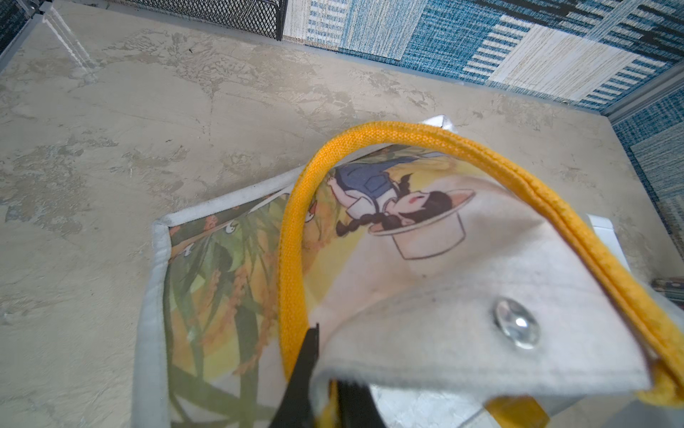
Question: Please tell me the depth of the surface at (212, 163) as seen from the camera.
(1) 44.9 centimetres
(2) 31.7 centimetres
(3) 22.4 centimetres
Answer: 2

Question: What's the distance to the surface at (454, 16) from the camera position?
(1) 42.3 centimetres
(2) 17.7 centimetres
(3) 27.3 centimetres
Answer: 1

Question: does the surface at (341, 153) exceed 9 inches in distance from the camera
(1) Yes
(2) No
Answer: 2

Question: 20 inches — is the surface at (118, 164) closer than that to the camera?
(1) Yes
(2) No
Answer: 1

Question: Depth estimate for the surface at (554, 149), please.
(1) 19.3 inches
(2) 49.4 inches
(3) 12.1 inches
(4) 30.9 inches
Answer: 1

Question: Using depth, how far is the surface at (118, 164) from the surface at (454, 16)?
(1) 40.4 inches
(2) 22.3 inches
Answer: 2

